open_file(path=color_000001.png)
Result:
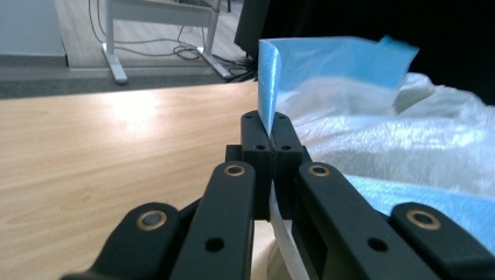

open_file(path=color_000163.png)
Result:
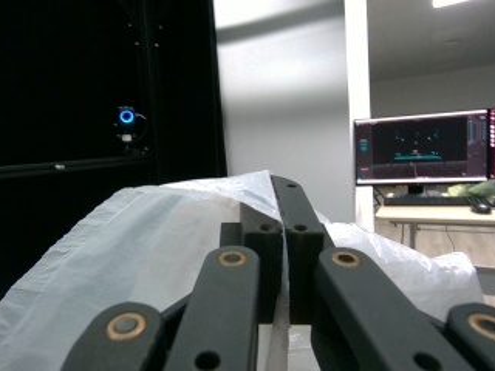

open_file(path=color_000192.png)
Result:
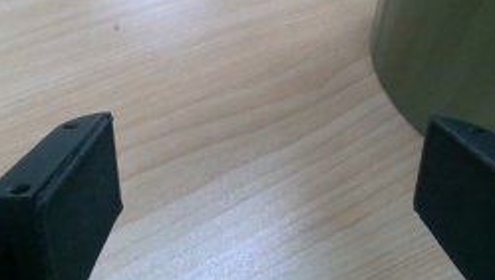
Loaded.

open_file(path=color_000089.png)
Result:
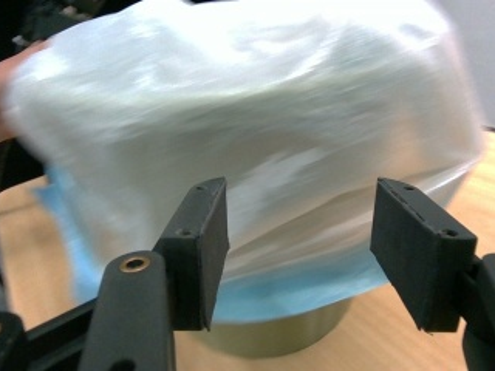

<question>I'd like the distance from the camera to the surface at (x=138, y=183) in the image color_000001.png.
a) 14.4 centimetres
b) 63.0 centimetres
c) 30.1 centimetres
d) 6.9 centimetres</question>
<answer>c</answer>
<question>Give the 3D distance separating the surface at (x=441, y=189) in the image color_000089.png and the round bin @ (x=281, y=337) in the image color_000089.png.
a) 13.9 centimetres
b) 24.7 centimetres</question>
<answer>a</answer>
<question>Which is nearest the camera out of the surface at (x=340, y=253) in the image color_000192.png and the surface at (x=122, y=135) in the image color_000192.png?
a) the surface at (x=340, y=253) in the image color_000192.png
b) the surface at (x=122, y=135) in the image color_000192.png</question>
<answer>a</answer>
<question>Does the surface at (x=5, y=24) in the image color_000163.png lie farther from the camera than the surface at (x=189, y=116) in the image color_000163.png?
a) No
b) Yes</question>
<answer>a</answer>
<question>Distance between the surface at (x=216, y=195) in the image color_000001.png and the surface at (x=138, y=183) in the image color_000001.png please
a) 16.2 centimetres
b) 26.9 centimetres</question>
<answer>b</answer>
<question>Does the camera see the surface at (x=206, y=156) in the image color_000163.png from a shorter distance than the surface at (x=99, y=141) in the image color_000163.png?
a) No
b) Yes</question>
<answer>a</answer>
